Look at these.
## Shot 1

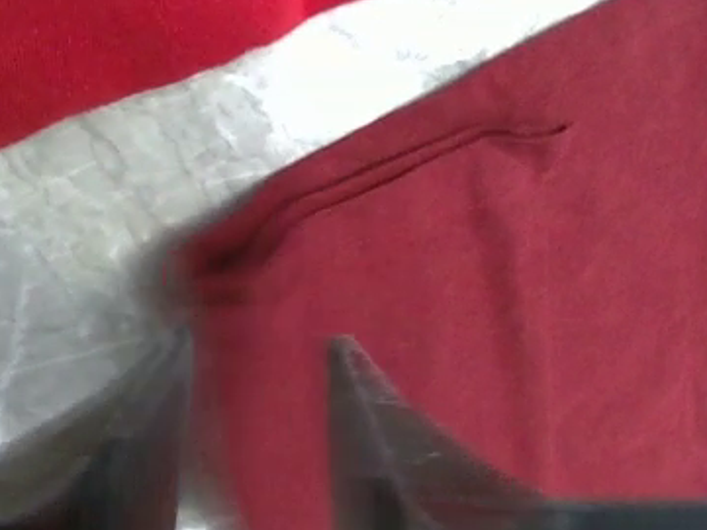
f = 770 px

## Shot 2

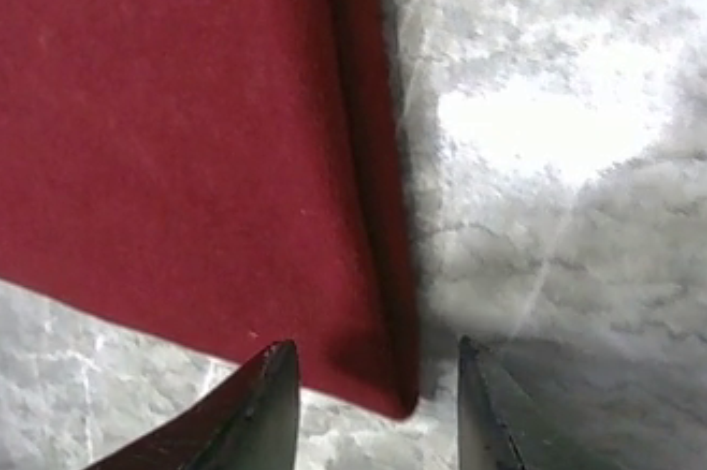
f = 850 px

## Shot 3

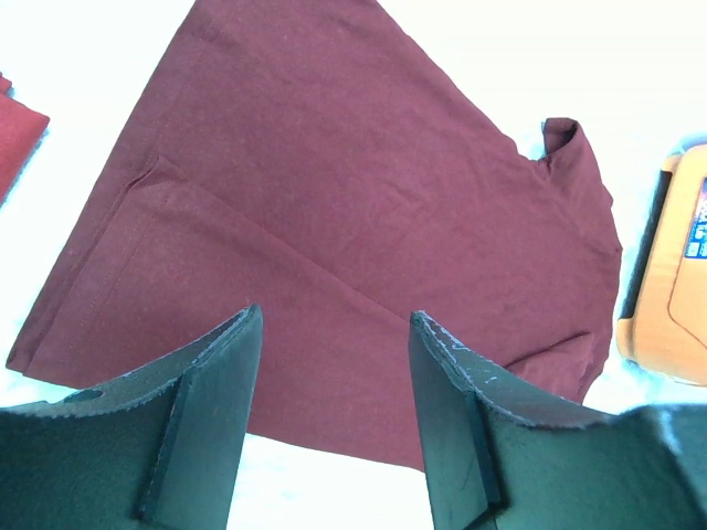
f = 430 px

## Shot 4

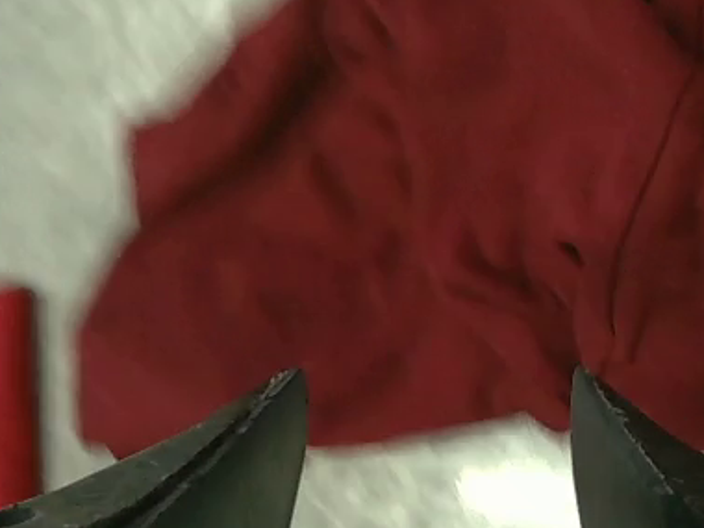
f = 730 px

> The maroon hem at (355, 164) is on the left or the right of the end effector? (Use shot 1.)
The maroon hem at (355, 164)? right.
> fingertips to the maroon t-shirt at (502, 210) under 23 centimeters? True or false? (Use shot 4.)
True
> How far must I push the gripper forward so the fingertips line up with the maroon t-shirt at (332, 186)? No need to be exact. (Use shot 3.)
18 centimeters from the fingertips.
